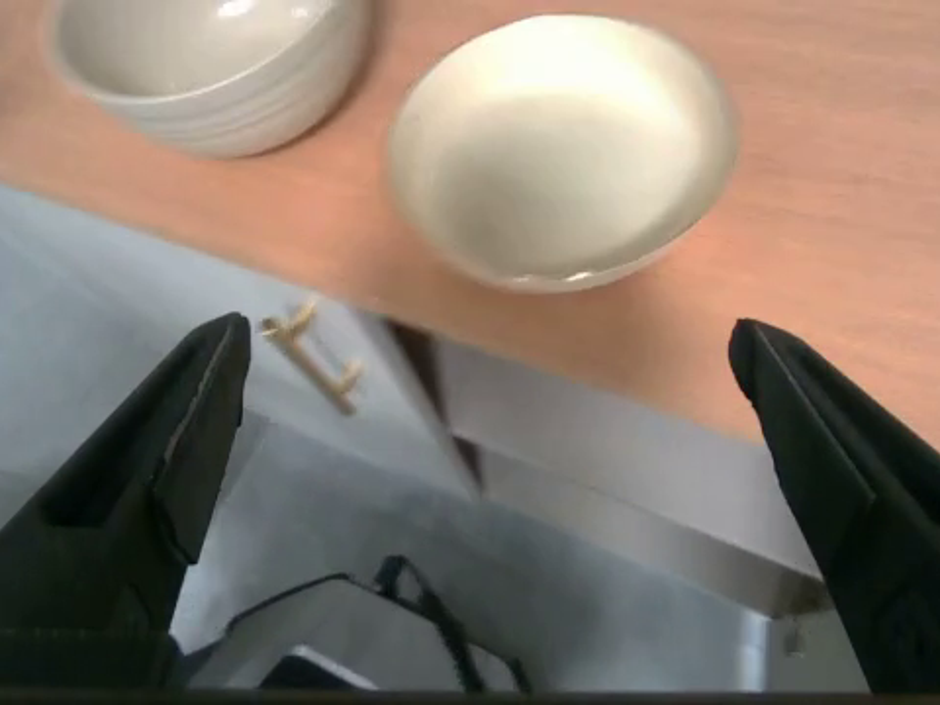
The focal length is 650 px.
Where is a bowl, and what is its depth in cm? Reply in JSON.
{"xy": [206, 59], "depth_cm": 33.9}
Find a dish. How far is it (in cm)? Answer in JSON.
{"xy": [564, 147], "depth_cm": 29.1}
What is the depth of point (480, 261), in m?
0.261
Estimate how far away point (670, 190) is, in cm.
27.3
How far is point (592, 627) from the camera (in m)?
0.886
